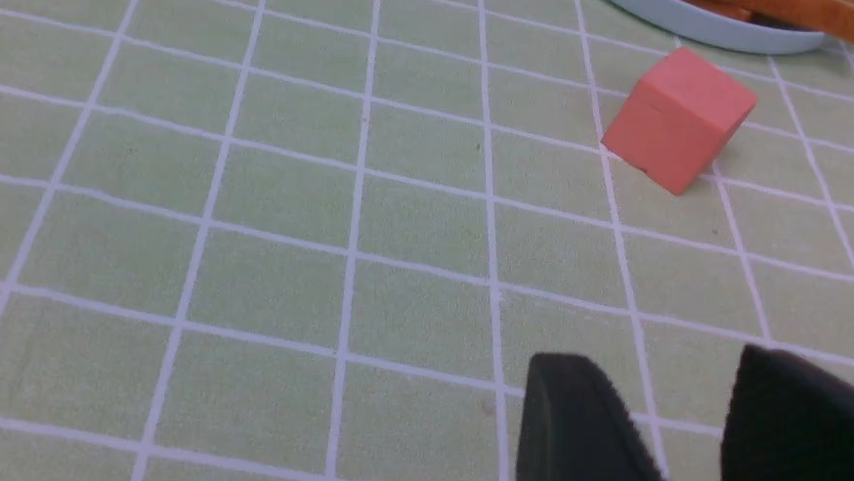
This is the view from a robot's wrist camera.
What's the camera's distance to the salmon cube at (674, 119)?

The salmon cube at (674, 119) sits about 0.310 m away.

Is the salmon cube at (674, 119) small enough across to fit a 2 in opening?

Yes.

